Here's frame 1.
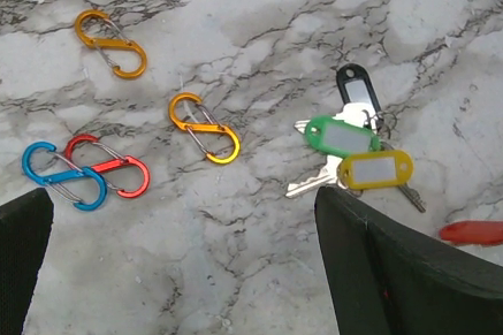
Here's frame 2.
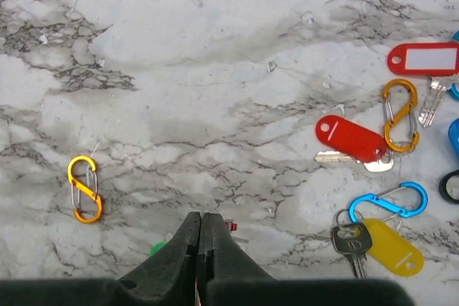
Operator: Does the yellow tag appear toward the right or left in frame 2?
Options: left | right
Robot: right
